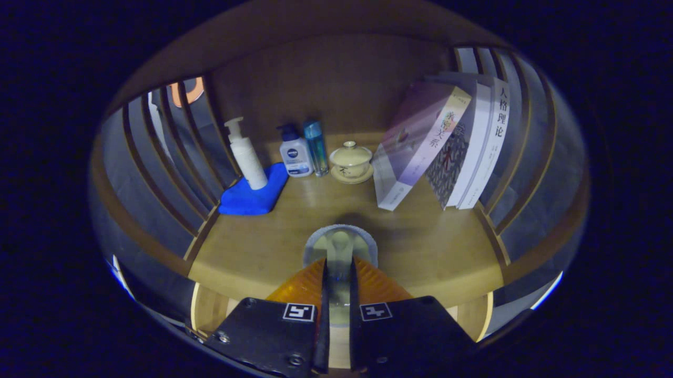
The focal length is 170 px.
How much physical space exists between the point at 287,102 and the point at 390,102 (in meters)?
0.207

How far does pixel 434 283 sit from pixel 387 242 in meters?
0.096

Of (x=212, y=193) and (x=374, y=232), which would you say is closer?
(x=374, y=232)

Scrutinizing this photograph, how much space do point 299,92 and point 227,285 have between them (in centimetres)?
41.1

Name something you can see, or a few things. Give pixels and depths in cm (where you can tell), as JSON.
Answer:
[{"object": "wooden countertop", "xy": [252, 247], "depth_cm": 23.1}, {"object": "blue cloth", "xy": [252, 197], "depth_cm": 30.3}, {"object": "clear glass cup", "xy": [341, 241]}, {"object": "white pump bottle", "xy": [244, 154], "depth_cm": 30.3}, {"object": "pulled-out drawer", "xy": [206, 310]}, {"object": "lidded tea bowl", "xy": [351, 161], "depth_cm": 29.4}]

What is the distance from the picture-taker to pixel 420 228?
227 mm

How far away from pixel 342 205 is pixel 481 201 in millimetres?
256

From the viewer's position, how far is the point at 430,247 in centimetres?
19.8

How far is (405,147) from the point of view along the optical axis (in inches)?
8.41

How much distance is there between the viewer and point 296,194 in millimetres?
327

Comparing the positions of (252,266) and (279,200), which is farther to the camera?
(279,200)

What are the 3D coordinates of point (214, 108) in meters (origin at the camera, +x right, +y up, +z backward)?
(-0.310, 0.230, -0.273)

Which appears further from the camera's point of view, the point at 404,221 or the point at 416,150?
the point at 404,221

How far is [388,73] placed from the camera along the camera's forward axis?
0.229 metres

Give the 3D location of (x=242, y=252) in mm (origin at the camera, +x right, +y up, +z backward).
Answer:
(-160, -115, -221)

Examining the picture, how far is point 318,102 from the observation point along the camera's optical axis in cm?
28.9

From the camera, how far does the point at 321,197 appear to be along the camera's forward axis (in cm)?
31.2

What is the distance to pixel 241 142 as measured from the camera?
0.945 ft
